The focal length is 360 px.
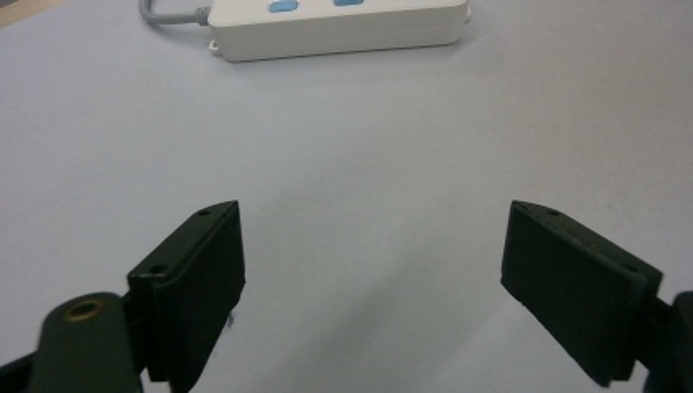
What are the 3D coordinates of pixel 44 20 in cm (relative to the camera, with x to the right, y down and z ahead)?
(-25.3, -14.8, 29.7)

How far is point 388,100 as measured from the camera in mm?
214

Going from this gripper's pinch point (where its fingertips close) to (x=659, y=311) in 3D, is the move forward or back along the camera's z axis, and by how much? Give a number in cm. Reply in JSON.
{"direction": "back", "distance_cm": 5.3}

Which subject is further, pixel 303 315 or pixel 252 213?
pixel 252 213

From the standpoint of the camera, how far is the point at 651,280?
6.0 cm

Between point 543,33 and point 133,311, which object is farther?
point 543,33

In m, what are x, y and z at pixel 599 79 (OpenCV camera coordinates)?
(0.152, -0.070, 0.210)

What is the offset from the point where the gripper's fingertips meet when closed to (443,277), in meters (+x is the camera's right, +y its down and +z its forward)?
(0.033, 0.029, 0.042)

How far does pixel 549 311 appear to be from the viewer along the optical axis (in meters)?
0.079

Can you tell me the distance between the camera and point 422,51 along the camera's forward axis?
235mm

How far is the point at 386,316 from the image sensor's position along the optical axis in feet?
0.484

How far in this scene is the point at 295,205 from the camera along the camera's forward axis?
180mm

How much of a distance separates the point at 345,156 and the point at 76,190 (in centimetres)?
15.3

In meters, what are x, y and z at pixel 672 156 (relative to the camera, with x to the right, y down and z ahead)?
(0.166, -0.020, 0.177)

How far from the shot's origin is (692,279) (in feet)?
0.479

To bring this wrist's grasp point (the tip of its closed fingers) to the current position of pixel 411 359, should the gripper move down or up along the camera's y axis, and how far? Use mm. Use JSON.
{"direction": "down", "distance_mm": 57}

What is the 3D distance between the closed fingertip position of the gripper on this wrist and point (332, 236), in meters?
0.060

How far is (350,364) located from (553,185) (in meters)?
0.129

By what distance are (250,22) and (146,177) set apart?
114 millimetres

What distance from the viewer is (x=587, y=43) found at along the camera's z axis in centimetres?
22.7

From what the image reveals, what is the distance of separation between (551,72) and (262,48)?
0.184m

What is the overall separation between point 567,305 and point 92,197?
0.731 ft

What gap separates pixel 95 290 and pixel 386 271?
136 mm

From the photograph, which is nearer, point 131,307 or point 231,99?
point 131,307

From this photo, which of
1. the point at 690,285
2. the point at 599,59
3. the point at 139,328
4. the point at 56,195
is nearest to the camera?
the point at 139,328

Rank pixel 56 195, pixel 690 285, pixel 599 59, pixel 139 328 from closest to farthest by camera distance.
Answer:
pixel 139 328, pixel 690 285, pixel 56 195, pixel 599 59

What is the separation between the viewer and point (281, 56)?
24.0 cm
